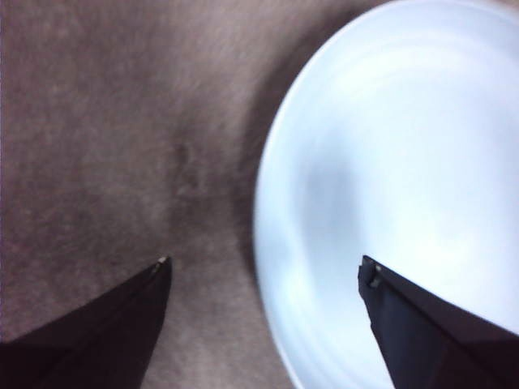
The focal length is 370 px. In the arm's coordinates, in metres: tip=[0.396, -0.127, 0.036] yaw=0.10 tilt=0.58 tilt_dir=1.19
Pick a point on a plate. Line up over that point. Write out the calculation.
Plate: pixel (390, 161)
Going straight down, the gripper lands at: (263, 269)
Gap right in the image: about 0.067 m
Gap up in the image: about 0.049 m
Image right, in the arm's axes = (cos(yaw), sin(yaw)) = (cos(0.10), sin(0.10)) = (0.995, 0.100)
Image up, in the arm's axes = (-sin(yaw), cos(yaw)) = (-0.100, 0.995)
Move = gap right * image right + gap up * image up = 0.067 * (0.995, 0.100) + 0.049 * (-0.100, 0.995) = (0.062, 0.055) m
Target = tip + move = (0.396, -0.127) + (0.062, 0.055) = (0.458, -0.072) m
Length of the move = sqrt(0.062^2 + 0.055^2) = 0.083 m
Lined up before the move (within 0.02 m)? 0.083 >= 0.02, so no
